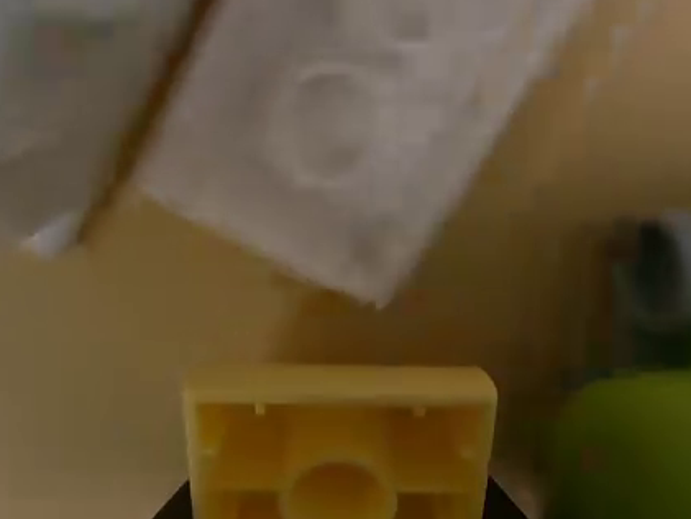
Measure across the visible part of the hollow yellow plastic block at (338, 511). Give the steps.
True span ≈ 3.3 cm
Edge pixels: (194, 511), (481, 511)
Span in pixels = 481 − 194 = 287 px
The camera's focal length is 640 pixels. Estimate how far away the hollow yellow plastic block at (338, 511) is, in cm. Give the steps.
Distance from the camera = focal length × true span ÷ span in pixels = 640 × 3.3 ÷ 287 = 7.4 cm
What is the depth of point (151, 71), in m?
0.075
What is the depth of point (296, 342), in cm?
9.5
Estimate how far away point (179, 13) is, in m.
0.072
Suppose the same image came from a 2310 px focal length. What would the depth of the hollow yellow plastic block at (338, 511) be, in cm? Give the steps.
Distance from the camera = focal length × true span ÷ span in pixels = 2310 × 3.3 ÷ 287 = 26.6 cm
